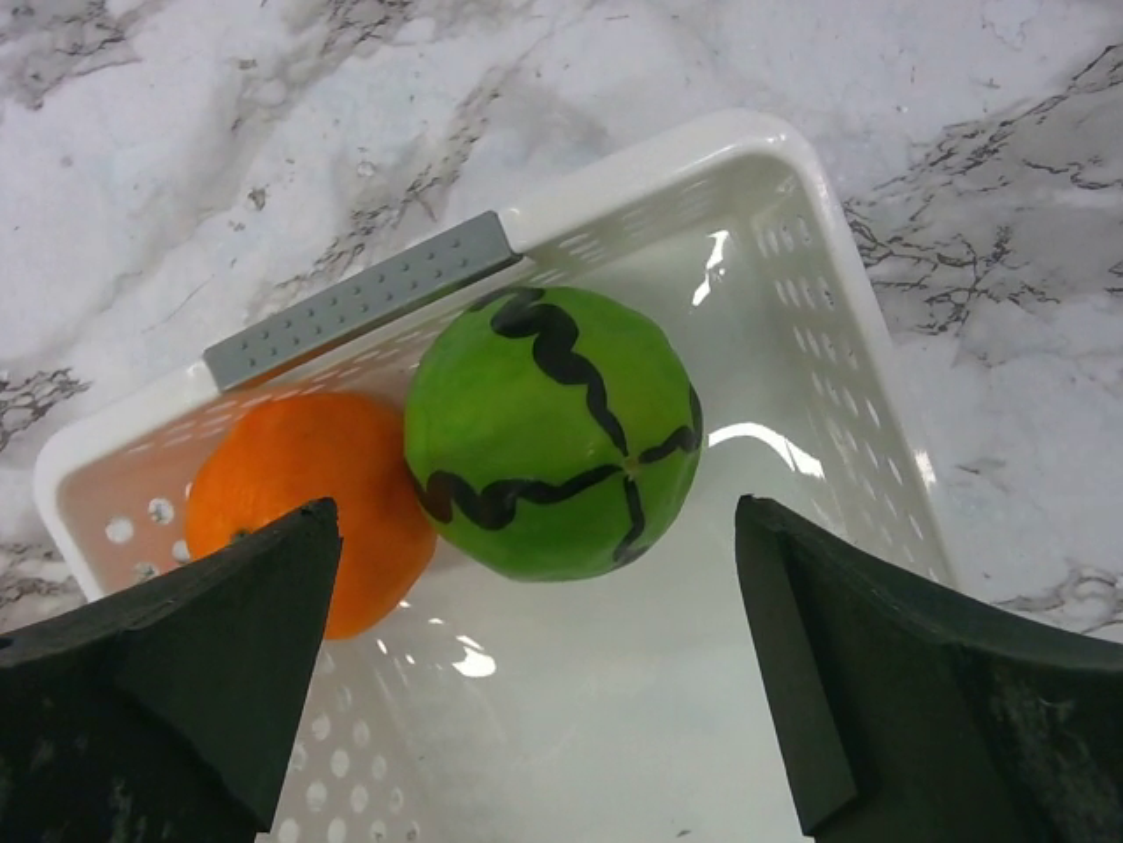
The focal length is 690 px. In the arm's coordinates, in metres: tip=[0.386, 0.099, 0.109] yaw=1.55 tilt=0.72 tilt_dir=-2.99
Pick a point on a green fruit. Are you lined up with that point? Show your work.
Green fruit: pixel (555, 411)
Where the gripper would land if lowered vertically: (545, 508)
Error right in the picture ≈ 0.003 m
Error up in the picture ≈ 0.022 m
Picture right, in the arm's axes = (cos(yaw), sin(yaw)) = (cos(1.55), sin(1.55)) = (0.021, 1.000)
Picture up, in the arm's axes = (-sin(yaw), cos(yaw)) = (-1.000, 0.021)
Move = error right × picture right + error up × picture up = 0.003 × (0.021, 1.000) + 0.022 × (-1.000, 0.021) = (-0.022, 0.003) m
Target = tip + move = (0.386, 0.099) + (-0.022, 0.003) = (0.364, 0.102) m
Distance to move = √((-0.022)² + 0.003²) = 0.022 m
Lined up (within 0.02 m)? 0.022 ≥ 0.02, so no
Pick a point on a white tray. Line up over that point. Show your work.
White tray: pixel (504, 712)
Where the gripper would land if lowered vertically: (545, 508)
Error right in the picture ≈ -0.035 m
Error up in the picture ≈ -0.108 m
Picture right, in the arm's axes = (cos(yaw), sin(yaw)) = (cos(1.55), sin(1.55)) = (0.021, 1.000)
Picture up, in the arm's axes = (-sin(yaw), cos(yaw)) = (-1.000, 0.021)
Move = error right × picture right + error up × picture up = -0.035 × (0.021, 1.000) + (-0.108) × (-1.000, 0.021) = (0.107, -0.037) m
Target = tip + move = (0.386, 0.099) + (0.107, -0.037) = (0.493, 0.062) m
Distance to move = √(0.107² + (-0.037)²) = 0.113 m
Lined up already (within 0.02 m)? 0.113 ≥ 0.02, so no
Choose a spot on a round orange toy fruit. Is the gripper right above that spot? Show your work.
Round orange toy fruit: pixel (302, 448)
Where the gripper would land if lowered vertically: (545, 508)
Error right in the picture ≈ -0.069 m
Error up in the picture ≈ 0.009 m
Picture right, in the arm's axes = (cos(yaw), sin(yaw)) = (cos(1.55), sin(1.55)) = (0.021, 1.000)
Picture up, in the arm's axes = (-sin(yaw), cos(yaw)) = (-1.000, 0.021)
Move = error right × picture right + error up × picture up = -0.069 × (0.021, 1.000) + 0.009 × (-1.000, 0.021) = (-0.010, -0.069) m
Target = tip + move = (0.386, 0.099) + (-0.010, -0.069) = (0.376, 0.030) m
Distance to move = √((-0.010)² + (-0.069)²) = 0.070 m
Lined up (within 0.02 m)? 0.070 ≥ 0.02, so no
